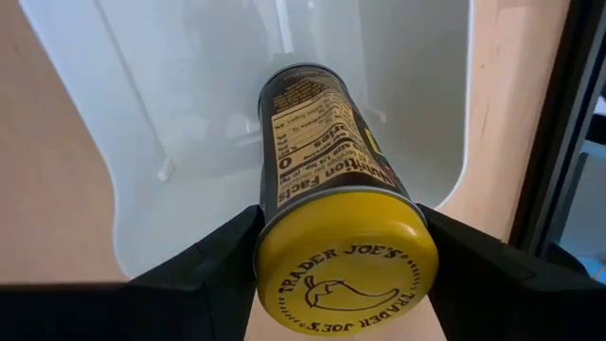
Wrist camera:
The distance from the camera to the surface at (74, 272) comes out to 19.5 cm.
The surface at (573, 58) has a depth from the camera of 19.7 cm.
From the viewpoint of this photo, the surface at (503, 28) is 18.8 cm away.
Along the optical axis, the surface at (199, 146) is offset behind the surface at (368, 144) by 7.9 cm.
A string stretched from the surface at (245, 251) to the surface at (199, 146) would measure 11.0 cm.
